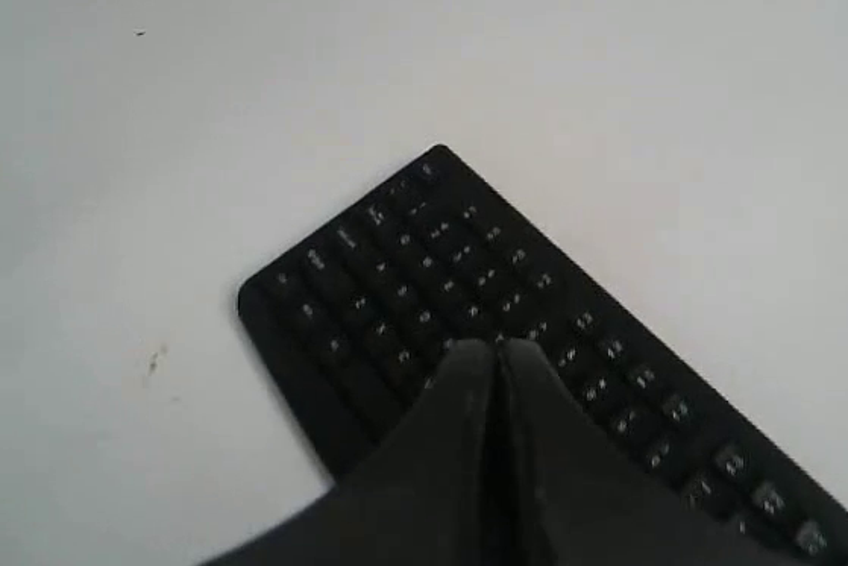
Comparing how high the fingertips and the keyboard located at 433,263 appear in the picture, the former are lower.
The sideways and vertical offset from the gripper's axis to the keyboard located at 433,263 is 2.5 cm left and 7.5 cm down.
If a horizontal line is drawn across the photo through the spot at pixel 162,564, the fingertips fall above it.
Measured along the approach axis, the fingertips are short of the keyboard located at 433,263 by 24.3 cm.
